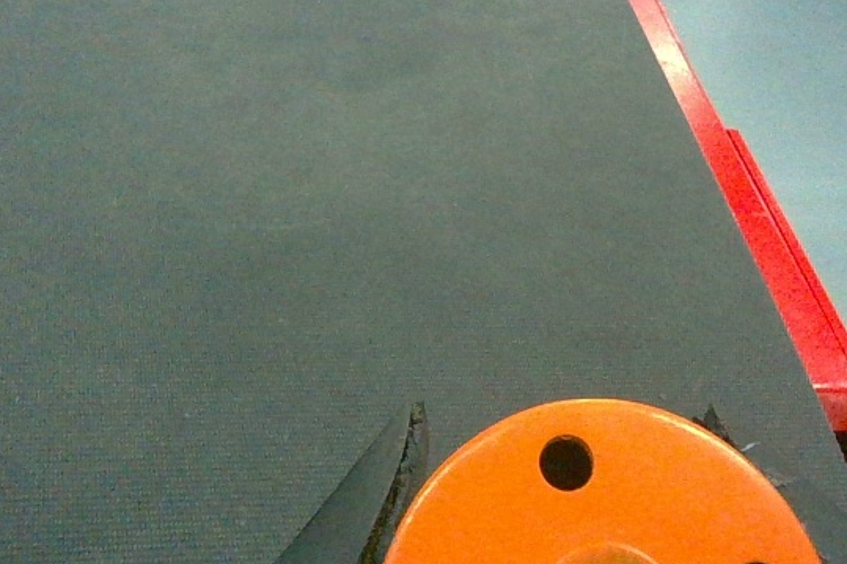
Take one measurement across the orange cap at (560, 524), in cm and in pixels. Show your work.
True size ≈ 4.3 cm
Edges: (399, 524), (802, 524)
Size in pixels = 802 - 399 = 403 px
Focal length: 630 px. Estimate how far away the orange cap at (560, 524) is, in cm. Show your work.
Depth = focal length * true size / size in pixels = 630 * 4.3 / 403 = 6.7 cm
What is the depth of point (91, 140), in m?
0.372
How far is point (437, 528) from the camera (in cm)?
6.7
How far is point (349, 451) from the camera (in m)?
0.259
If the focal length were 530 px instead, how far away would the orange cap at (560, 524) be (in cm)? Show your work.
Depth = focal length * true size / size in pixels = 530 * 4.3 / 403 = 5.7 cm
